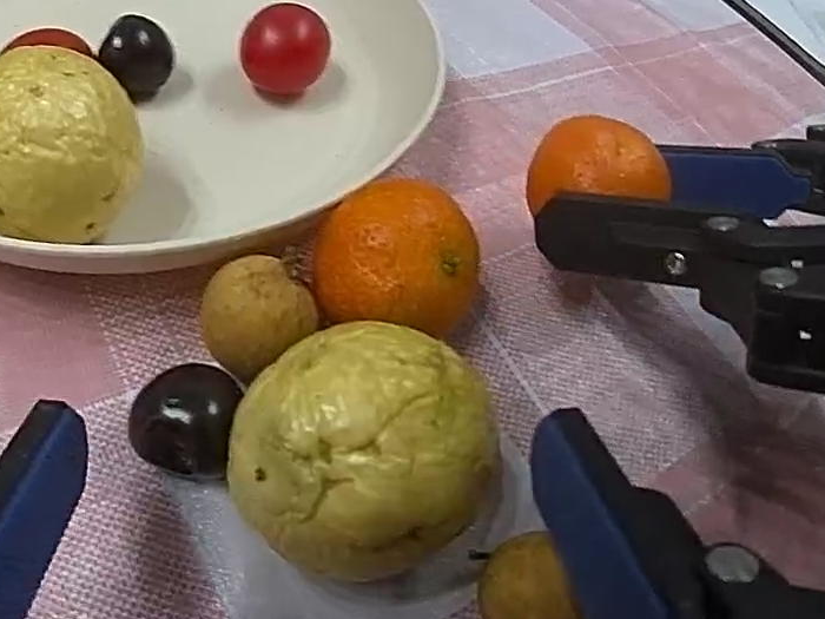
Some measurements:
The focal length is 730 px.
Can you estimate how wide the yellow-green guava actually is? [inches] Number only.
1.8
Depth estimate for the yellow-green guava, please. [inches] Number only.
4.3
